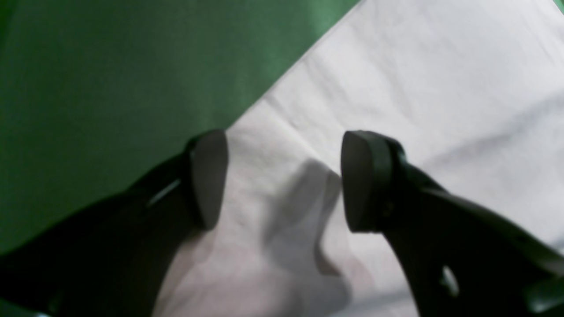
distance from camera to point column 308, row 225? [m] Depth: 0.119 meters.
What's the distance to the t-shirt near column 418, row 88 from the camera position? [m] That's 0.155 meters.
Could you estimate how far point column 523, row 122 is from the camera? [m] 0.178 meters or so.
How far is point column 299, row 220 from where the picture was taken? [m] That's 0.118 meters.
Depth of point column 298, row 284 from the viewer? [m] Its depth is about 0.111 meters.
